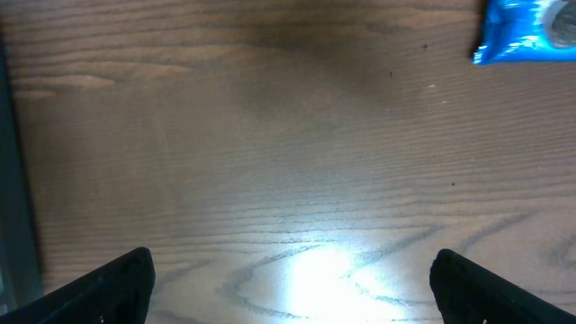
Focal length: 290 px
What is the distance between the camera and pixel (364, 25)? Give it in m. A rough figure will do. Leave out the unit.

0.26

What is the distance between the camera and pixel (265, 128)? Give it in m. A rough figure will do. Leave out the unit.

0.27

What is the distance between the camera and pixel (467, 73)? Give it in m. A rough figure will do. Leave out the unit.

0.26

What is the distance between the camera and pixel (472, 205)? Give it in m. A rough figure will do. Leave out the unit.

0.27

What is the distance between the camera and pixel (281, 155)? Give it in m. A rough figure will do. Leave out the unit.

0.27

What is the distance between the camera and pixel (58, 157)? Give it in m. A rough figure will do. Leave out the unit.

0.28

